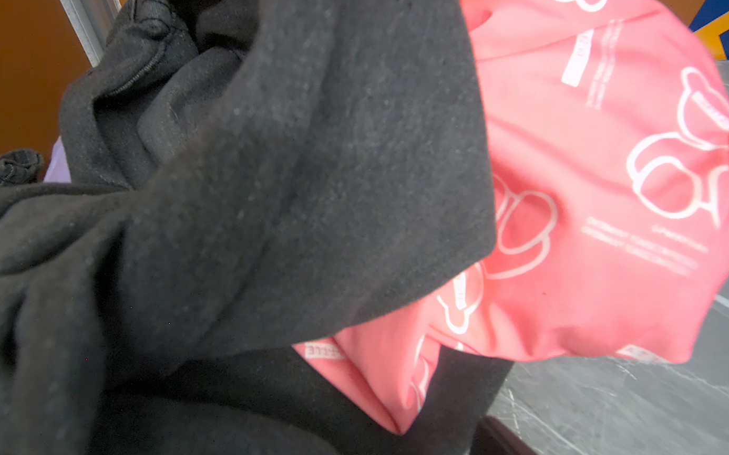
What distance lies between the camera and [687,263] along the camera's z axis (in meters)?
0.12

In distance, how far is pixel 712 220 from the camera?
118 millimetres

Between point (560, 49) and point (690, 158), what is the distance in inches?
1.90

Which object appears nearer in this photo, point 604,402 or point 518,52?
point 518,52

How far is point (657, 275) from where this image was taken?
0.379ft

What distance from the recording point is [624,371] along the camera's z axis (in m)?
0.19

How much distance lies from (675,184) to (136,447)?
0.500 feet

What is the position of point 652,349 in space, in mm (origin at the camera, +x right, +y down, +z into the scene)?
(84, 35, 121)

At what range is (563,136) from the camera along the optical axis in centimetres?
12.1

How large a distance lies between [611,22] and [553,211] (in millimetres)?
66

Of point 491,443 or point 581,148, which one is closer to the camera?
point 491,443

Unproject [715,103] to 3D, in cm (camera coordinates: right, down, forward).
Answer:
(10.5, -3.5, 12.9)

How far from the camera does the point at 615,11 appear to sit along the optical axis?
134 millimetres

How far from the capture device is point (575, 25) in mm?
132

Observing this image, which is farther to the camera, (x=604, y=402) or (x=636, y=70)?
(x=604, y=402)

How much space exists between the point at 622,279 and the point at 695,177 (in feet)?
0.12

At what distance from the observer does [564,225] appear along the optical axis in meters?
0.11

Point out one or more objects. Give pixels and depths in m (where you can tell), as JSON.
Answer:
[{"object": "pink garment", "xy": [603, 173], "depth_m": 0.119}, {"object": "dark grey-black fleece garment", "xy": [248, 201]}, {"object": "cloth", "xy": [53, 348]}]
